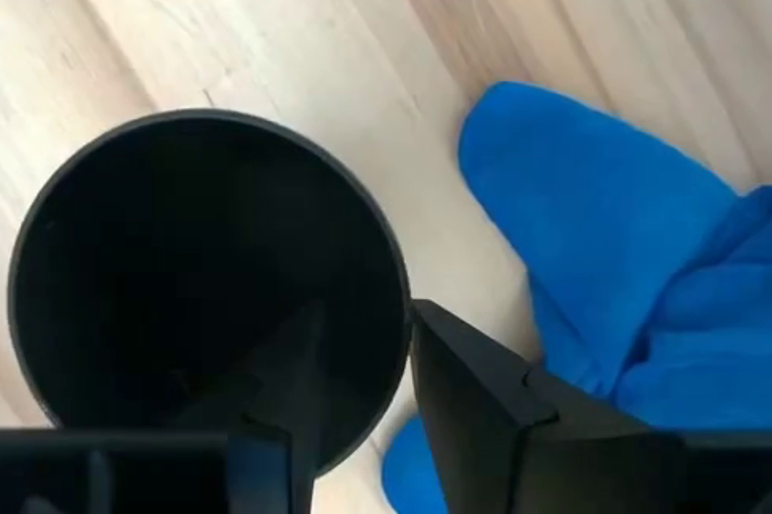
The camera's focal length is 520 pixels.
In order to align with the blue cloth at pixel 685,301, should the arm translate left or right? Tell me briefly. Right!
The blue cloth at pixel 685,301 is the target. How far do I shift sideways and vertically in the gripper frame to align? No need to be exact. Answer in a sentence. You'd move 133mm to the right and 43mm down.
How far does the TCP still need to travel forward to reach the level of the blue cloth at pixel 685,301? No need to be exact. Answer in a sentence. That'd be 88mm.
